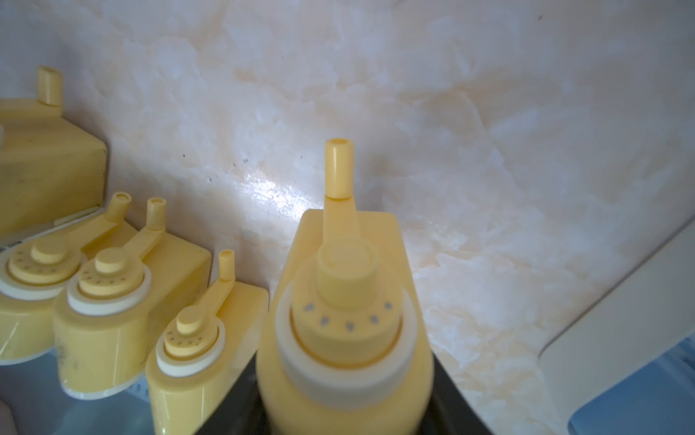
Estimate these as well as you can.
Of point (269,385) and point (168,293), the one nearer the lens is point (269,385).
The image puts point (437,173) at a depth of 15.4 centimeters.
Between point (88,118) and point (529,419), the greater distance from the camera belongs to point (529,419).
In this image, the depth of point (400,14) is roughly 13.0 centimeters.
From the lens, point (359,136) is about 15.3 centimeters away.
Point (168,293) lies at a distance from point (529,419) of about 30.6 centimeters.
